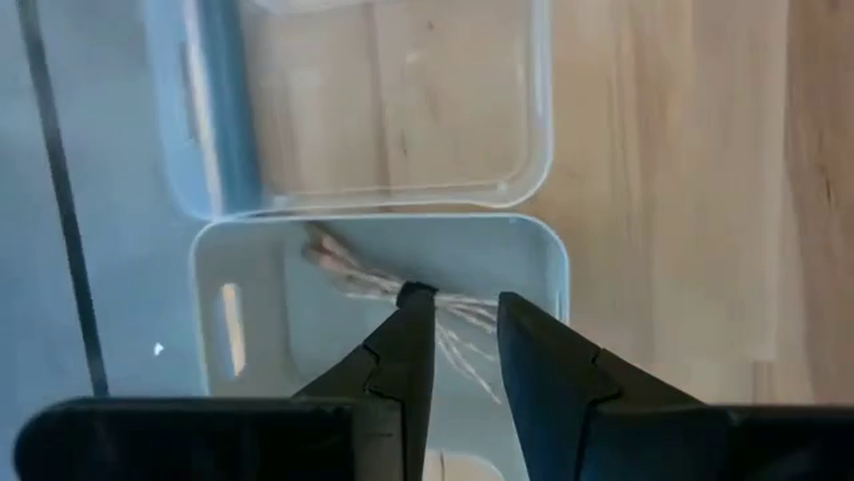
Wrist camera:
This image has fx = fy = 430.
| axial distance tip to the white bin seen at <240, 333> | 13.4 centimetres. |
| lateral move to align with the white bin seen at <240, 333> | Left: 12.7 centimetres. |
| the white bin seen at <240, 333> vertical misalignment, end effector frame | Down: 8.6 centimetres. |
